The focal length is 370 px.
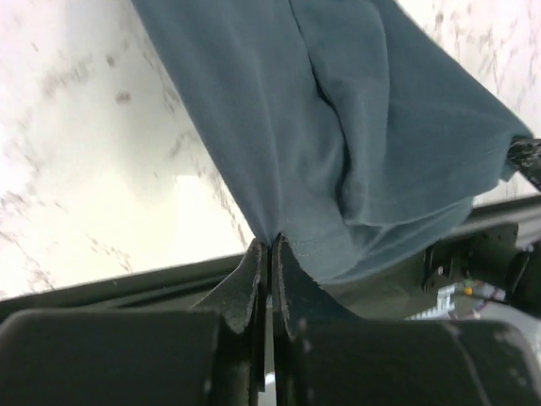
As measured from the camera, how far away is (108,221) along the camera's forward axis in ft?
0.929

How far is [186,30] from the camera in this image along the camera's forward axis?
233mm

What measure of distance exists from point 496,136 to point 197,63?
189mm

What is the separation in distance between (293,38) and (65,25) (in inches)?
6.24

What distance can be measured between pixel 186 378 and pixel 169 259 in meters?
0.296

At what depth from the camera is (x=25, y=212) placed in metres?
0.255

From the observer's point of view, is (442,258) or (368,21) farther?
(442,258)

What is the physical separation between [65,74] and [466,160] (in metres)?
0.267

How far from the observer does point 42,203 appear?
0.259 metres

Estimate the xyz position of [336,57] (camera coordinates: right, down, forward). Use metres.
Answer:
(0.051, -0.113, 0.284)

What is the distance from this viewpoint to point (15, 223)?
0.254 m

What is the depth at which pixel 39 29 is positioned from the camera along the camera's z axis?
0.767 feet

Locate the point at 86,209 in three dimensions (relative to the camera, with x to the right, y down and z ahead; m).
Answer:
(-0.136, 0.004, 0.274)

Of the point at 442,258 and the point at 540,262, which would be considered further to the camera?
the point at 442,258

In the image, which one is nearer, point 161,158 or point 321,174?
point 321,174

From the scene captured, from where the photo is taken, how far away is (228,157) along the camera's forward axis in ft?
0.656

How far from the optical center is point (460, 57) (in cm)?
42.5

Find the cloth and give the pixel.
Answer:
(345, 143)
